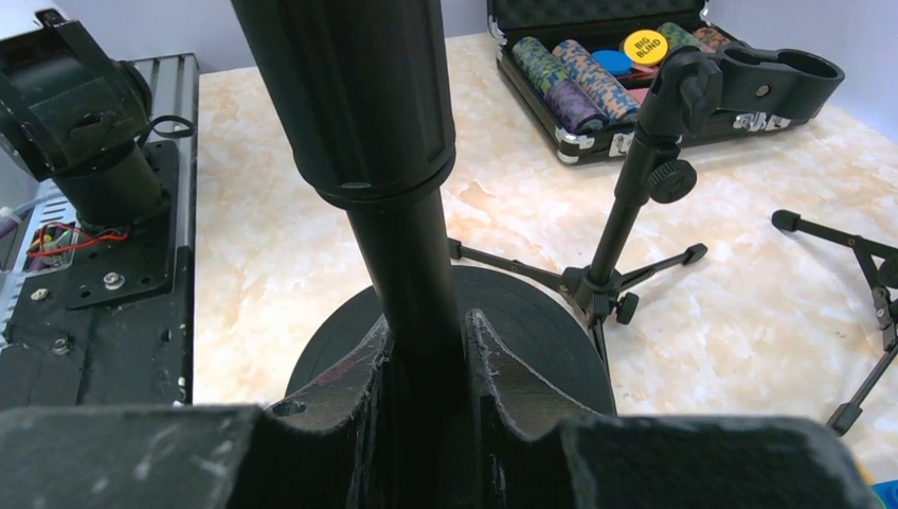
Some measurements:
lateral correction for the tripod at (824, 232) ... Right.
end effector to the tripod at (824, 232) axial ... 16.5 centimetres.
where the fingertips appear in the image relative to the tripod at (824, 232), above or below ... Below.
